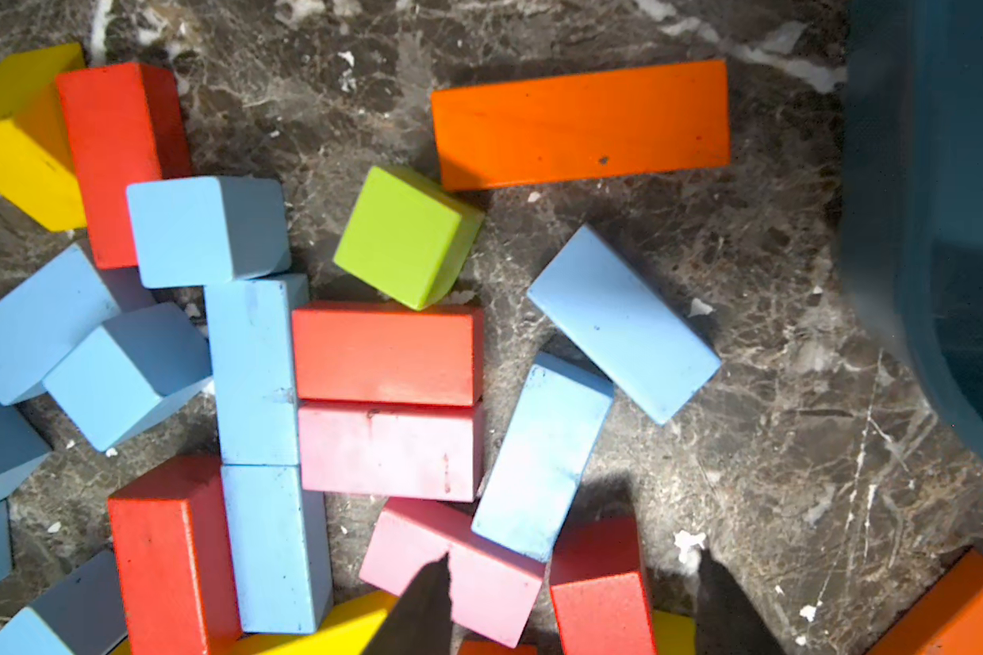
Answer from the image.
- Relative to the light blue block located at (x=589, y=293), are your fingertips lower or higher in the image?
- The fingertips are lower in the image.
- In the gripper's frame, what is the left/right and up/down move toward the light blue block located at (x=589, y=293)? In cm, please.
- The lateral and vertical move bringing the gripper in line with the light blue block located at (x=589, y=293) is 0.5 cm right and 0.8 cm up.
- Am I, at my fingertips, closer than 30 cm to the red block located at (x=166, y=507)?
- Yes.
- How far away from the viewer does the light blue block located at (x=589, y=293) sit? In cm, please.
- From where the picture was taken, the light blue block located at (x=589, y=293) is about 16.8 cm away.
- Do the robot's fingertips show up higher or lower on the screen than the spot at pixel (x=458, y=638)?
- The robot's fingertips are higher in the shot.
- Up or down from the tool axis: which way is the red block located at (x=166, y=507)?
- In the gripper's frame, the vertical direction toward the red block located at (x=166, y=507) is down.
